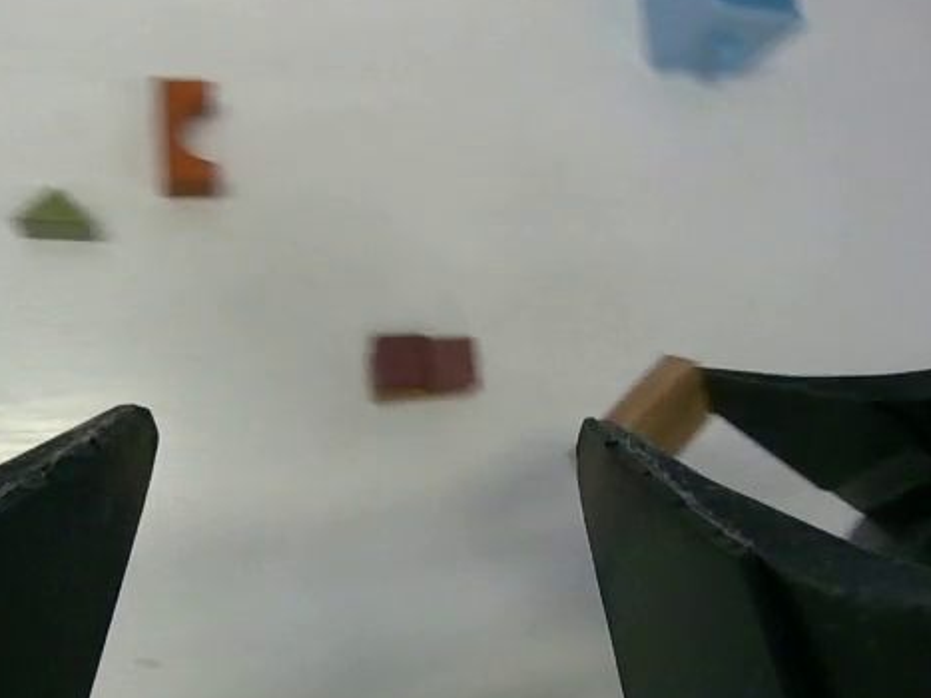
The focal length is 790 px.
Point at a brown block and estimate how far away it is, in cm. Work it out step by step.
Location: (664, 405)
Endpoints: (639, 381), (697, 433)
Size in the image = √((697 - 639)² + (433 - 381)²) = 78 px
Real size ≈ 2.8 cm
Depth = focal length × real size / size in the image = 790 × 2.8 / 78 = 28.4 cm
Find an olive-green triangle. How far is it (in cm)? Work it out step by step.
Location: (54, 216)
Endpoints: (18, 215), (88, 215)
Size in the image = 88 - 18 = 70 px
Real size ≈ 3.4 cm
Depth = focal length × real size / size in the image = 790 × 3.4 / 70 = 38.4 cm
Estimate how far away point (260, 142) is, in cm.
47.5
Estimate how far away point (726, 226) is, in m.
0.57
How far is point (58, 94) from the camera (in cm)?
44.4
